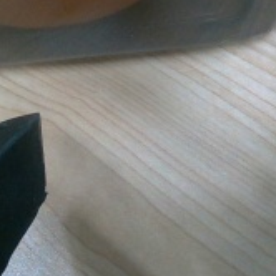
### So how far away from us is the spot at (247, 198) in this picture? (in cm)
11.1 centimeters.

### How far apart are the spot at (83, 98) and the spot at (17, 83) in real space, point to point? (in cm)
2.7 centimeters.

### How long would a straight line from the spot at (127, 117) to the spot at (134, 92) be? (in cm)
1.1 centimeters.

